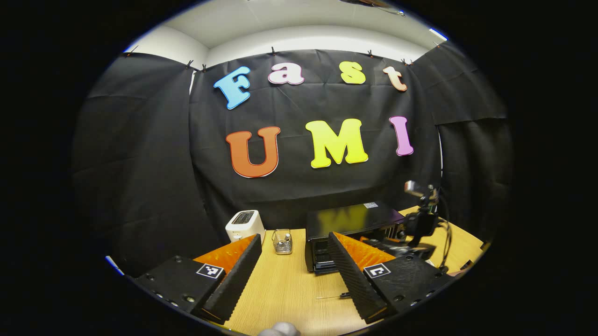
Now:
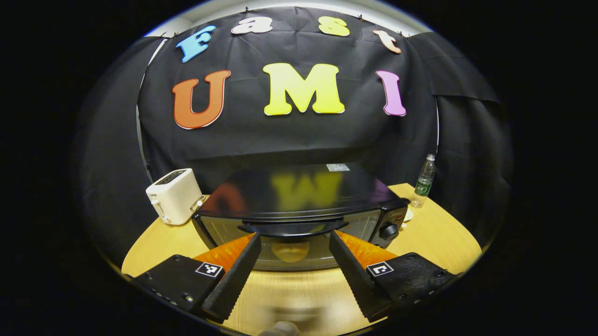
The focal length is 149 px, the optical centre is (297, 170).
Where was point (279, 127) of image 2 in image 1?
[322, 176]
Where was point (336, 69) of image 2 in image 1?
[359, 122]
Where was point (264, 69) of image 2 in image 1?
[306, 127]
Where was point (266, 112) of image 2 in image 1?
[312, 165]
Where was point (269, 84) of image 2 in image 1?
[312, 141]
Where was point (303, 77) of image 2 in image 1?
[337, 134]
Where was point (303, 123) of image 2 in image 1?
[339, 172]
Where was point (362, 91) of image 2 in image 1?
[379, 139]
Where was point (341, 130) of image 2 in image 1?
[366, 174]
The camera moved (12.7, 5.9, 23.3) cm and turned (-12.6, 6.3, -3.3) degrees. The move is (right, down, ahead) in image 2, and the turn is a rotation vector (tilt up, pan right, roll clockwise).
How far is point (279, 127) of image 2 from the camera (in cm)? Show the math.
Same point in image 1: (322, 176)
Lens distortion: too large to triangulate
Estimated depth ~ 55.9 cm
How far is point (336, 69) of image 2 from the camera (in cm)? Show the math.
Same point in image 1: (359, 122)
Lens distortion: too large to triangulate
Estimated depth ~ 50.7 cm
